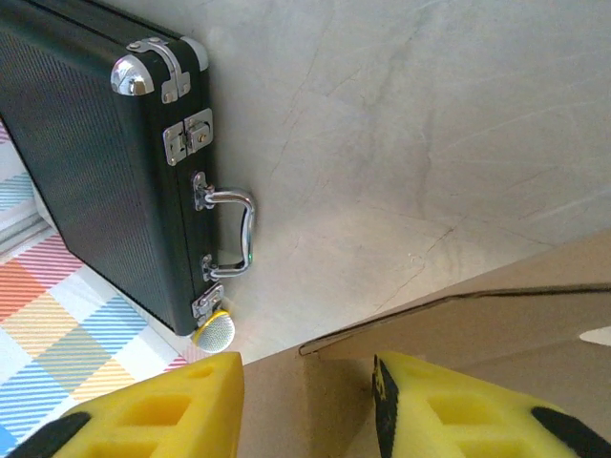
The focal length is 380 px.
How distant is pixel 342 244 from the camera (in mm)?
269

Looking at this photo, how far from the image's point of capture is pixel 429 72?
169mm

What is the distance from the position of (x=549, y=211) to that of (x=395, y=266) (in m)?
0.100

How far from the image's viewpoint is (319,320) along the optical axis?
13.65 inches

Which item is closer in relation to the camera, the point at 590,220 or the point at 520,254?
the point at 590,220

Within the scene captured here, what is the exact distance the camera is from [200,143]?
0.253m

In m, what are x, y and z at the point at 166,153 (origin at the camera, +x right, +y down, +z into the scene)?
(-0.084, -0.048, 0.233)

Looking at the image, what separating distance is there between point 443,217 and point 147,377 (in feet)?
2.278

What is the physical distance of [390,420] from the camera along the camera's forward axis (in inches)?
3.04

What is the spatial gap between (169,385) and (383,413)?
0.153 feet

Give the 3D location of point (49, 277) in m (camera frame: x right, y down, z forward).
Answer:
(-0.482, 0.090, 0.711)

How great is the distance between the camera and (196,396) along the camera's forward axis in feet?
0.229

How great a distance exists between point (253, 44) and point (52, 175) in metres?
0.236

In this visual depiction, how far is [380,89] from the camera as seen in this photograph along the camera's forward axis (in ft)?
0.613

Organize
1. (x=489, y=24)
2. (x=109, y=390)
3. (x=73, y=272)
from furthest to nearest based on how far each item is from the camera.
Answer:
(x=73, y=272), (x=109, y=390), (x=489, y=24)

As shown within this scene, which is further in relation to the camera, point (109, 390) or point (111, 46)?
point (109, 390)

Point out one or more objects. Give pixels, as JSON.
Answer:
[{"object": "paper box", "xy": [496, 316]}, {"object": "small silver mesh ball", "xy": [215, 332]}]

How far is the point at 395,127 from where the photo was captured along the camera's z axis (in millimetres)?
194
